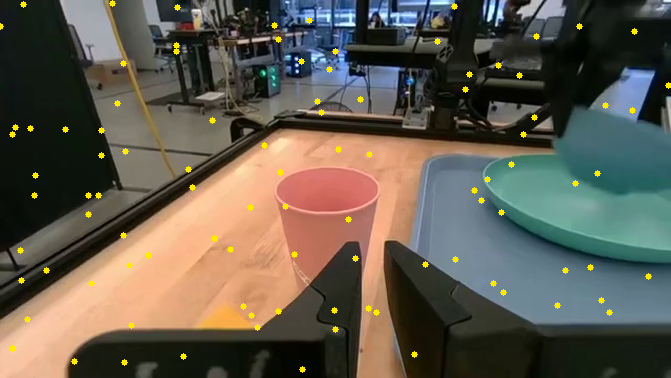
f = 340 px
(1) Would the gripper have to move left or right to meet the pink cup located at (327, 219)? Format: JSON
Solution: {"estimate": "left"}
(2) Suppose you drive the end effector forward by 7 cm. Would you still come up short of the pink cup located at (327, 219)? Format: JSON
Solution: {"estimate": true}
